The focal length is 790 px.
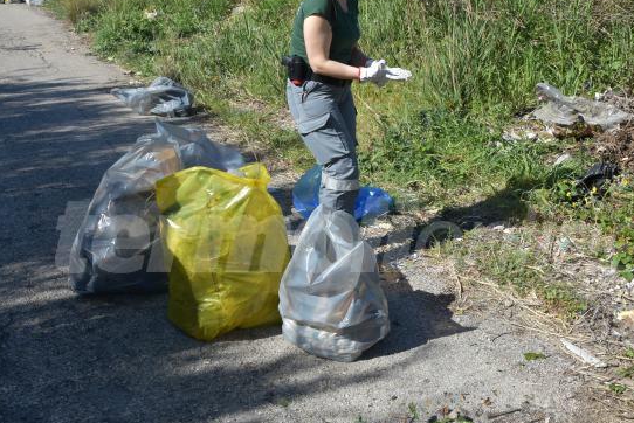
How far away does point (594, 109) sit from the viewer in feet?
18.7

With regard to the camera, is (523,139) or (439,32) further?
(439,32)

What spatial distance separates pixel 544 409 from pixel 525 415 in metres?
0.09

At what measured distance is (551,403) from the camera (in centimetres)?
320

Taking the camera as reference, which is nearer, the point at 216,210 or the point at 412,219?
the point at 216,210

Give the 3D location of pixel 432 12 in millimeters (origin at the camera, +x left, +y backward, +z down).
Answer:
(-1102, -7455, -1908)

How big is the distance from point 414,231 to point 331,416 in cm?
191

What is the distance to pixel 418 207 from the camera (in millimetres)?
5184

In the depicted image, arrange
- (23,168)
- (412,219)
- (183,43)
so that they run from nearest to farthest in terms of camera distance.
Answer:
(412,219) → (23,168) → (183,43)

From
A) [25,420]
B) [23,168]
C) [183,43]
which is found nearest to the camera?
[25,420]

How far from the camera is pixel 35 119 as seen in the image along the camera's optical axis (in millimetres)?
7826

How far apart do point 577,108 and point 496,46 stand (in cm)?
113

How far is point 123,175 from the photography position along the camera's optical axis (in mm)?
3958

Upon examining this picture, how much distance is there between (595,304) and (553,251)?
60 centimetres

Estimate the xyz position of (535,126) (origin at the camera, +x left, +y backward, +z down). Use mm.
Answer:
(-1684, -5996, -654)

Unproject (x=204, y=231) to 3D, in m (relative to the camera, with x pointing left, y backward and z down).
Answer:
(0.50, -3.59, 0.09)

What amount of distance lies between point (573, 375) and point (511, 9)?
423 cm

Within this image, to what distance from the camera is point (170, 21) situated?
39.5 ft

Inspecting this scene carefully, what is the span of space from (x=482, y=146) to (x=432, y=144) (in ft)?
1.31

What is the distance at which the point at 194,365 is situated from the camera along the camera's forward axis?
3543 mm

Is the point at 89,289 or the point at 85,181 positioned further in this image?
the point at 85,181

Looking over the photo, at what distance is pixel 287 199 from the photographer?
557 cm

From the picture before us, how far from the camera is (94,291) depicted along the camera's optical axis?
407 centimetres
